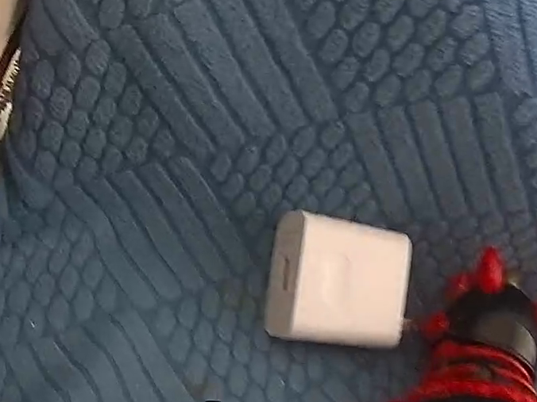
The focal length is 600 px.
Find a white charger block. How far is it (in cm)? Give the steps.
Location: (341, 276)
Opposite edges: (270, 272), (407, 287)
Span in the image = sqrt((407 - 270)^2 + (287 - 272)^2) = 138 px
Physical span ≈ 5.9 cm
Depth = focal length * physical span / span in the image = 600 * 5.9 / 138 = 25.7 cm
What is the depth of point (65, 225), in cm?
22.7
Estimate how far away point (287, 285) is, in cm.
23.9
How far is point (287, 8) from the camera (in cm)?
17.6
